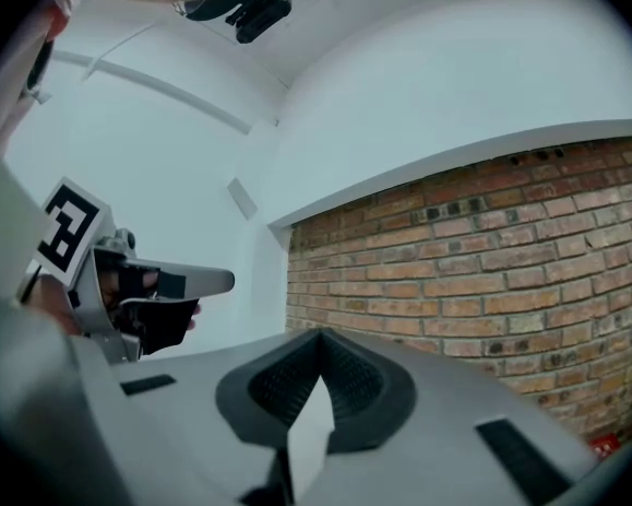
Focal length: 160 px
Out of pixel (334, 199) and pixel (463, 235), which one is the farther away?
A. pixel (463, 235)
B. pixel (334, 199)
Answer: B
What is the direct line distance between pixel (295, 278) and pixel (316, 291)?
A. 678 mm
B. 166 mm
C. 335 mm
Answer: B
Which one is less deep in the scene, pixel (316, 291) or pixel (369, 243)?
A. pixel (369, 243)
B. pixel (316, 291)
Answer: A
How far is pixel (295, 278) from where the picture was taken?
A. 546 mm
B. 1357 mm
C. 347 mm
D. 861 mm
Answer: D
